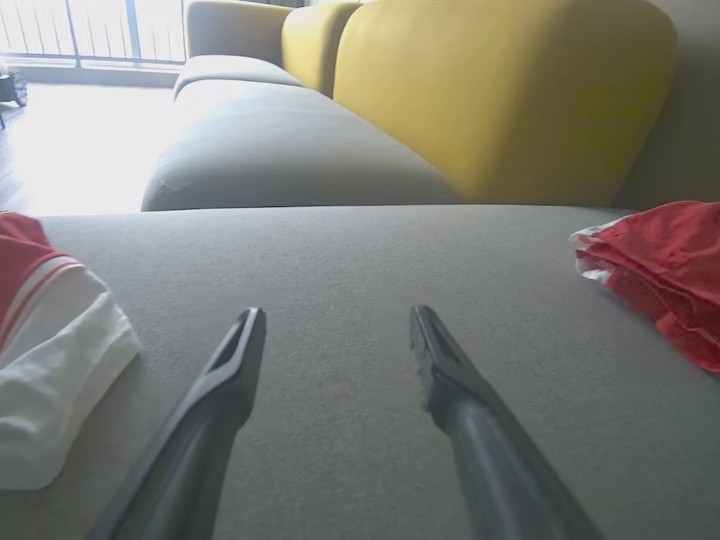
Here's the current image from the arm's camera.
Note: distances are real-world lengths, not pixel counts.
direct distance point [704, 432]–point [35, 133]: 252.2 centimetres.
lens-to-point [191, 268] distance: 28.3 centimetres.
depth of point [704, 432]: 22.5 centimetres.
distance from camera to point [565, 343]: 26.8 centimetres.
